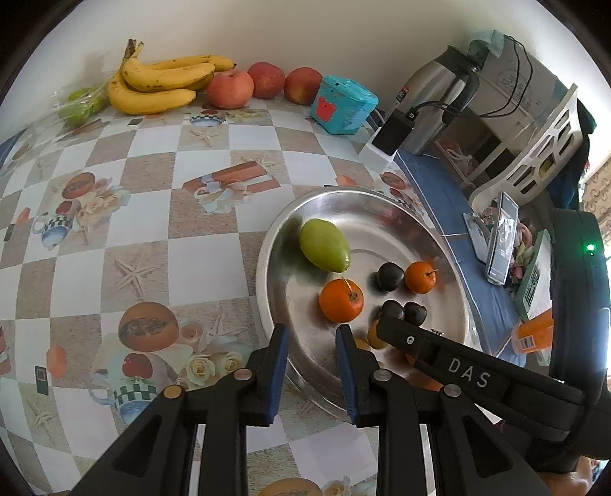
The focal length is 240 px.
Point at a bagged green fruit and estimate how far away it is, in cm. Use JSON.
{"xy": [323, 243], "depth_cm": 19.1}
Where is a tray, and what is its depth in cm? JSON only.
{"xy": [380, 231], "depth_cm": 26.1}
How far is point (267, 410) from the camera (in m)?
0.063
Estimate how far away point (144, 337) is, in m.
0.139
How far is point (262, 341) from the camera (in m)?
0.171
